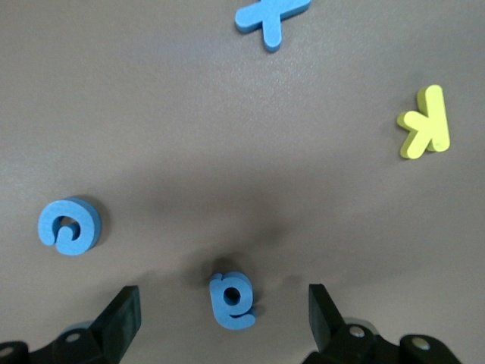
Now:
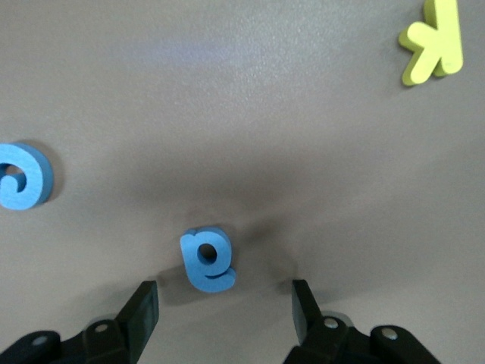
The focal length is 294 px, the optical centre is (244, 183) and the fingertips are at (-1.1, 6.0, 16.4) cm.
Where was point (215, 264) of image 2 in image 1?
[239, 304]
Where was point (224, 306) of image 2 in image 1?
[244, 341]
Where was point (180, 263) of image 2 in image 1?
[208, 305]
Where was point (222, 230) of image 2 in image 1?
[245, 275]
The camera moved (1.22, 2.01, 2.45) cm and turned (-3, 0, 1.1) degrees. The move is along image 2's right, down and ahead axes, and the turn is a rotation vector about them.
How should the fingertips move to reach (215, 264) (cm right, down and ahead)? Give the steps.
Same point in image 1: (239, 304)
Lens distortion: small
With the camera's turn undone = (239, 304) rotated by (3, 0, -1.1) degrees = (241, 286)
Disparity in x = 241 - 215 = 26 px
Pixels from centre = 241 - 244 = -3 px
Depth = (focal length · move right - pixels from centre · move ahead) / disparity = (294 · 1.22 - (-3) · 2.45) / 26 = (358.68 - (-7.35)) / 26 = 366.03 / 26 = 14.1 cm
Right of the camera = (x - centre x) · depth / focal length = (215 - 244) · 14.1 / 294 = -1.4 cm
Down from the camera = (y - centre y) · depth / focal length = (264 - 183) · 14.1 / 294 = 3.9 cm
Offset = (right, down, depth) - fingertips = (-1.4, 3.9, 14.1) - (-1.1, 6.0, 16.4) = (-0.3, -2.1, -2.3) cm
Between the fingers? no
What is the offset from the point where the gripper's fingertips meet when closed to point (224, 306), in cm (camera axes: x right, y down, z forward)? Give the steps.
Same point in image 1: (244, 341)
Lens distortion: small
With the camera's turn undone = (244, 341) rotated by (3, 0, -1.1) degrees = (247, 322)
Disparity in x = 247 - 224 = 23 px
Pixels from centre = 247 - 244 = 3 px
Depth = (focal length · move right - pixels from centre · move ahead) / disparity = (294 · 1.22 - 3 · 2.45) / 23 = (358.68 - 7.35) / 23 = 351.33 / 23 = 15.3 cm
Right of the camera = (x - centre x) · depth / focal length = (224 - 244) · 15.3 / 294 = -1.0 cm
Down from the camera = (y - centre y) · depth / focal length = (306 - 183) · 15.3 / 294 = 6.4 cm
Offset = (right, down, depth) - fingertips = (-1.0, 6.4, 15.3) - (-1.1, 6.0, 16.4) = (0.1, 0.4, -1.1) cm
Between the fingers? yes
